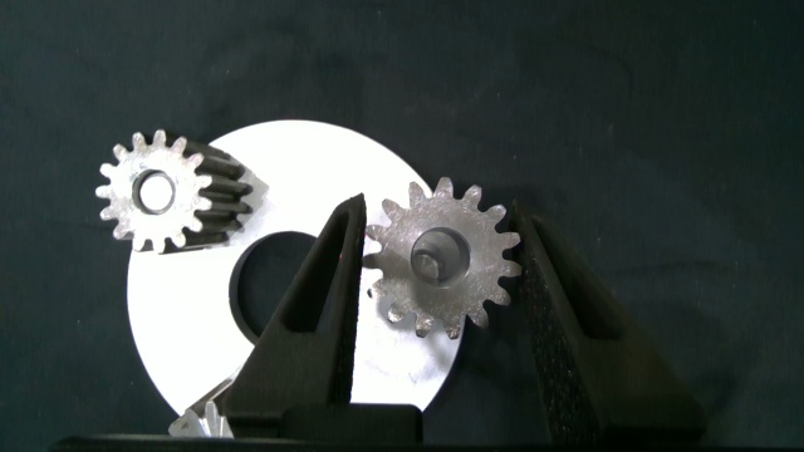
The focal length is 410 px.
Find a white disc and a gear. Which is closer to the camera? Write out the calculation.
White disc: at (314, 163), depth ≈ 16.1 cm
Gear: at (442, 264), depth ≈ 12.3 cm
Comparison: 12.3 < 16.1
Closer to the camera: gear
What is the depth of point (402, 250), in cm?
11.3
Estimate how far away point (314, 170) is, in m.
0.161
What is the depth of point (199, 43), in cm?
17.0
